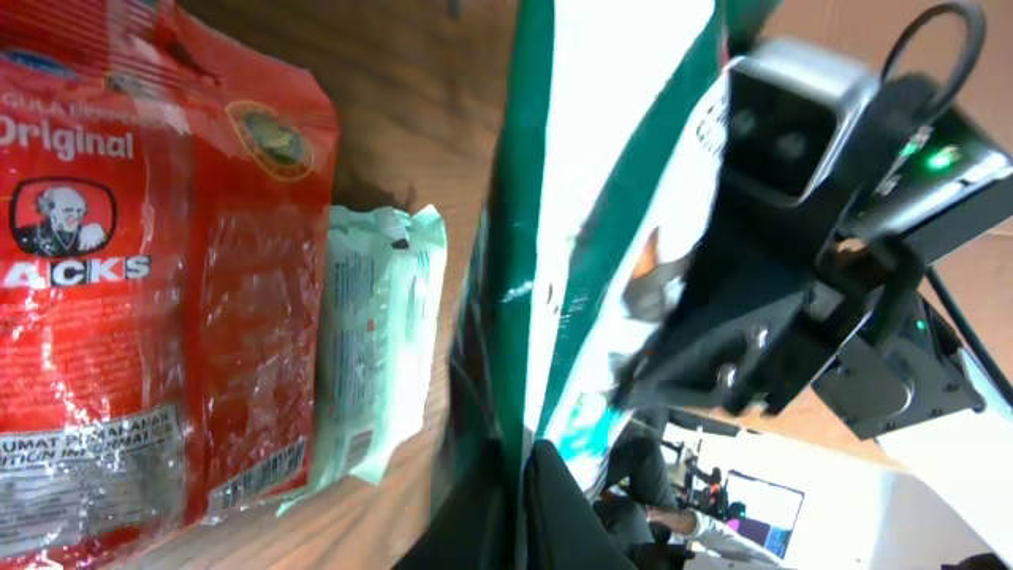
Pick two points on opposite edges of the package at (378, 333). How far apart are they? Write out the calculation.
True span ≈ 12.6 cm
Edge pixels: (364, 480), (390, 209)
Apparent span = √((390 − 364)² + (480 − 209)²) = 272 px
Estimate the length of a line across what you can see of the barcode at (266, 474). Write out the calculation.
True span ≈ 3.6 cm
Edge pixels: (215, 504), (303, 453)
Apparent span = √((303 − 215)² + (504 − 453)²) = 102 px
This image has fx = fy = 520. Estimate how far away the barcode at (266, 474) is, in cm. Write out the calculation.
Distance = focal length × true span / apparent span = 520 × 3.6 / 102 = 18.4 cm
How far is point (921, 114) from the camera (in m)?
0.195
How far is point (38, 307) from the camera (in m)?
0.106
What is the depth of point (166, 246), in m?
0.126
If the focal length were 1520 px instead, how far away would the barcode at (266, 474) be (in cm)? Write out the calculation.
Distance = focal length × true span / apparent span = 1520 × 3.6 / 102 = 53.6 cm
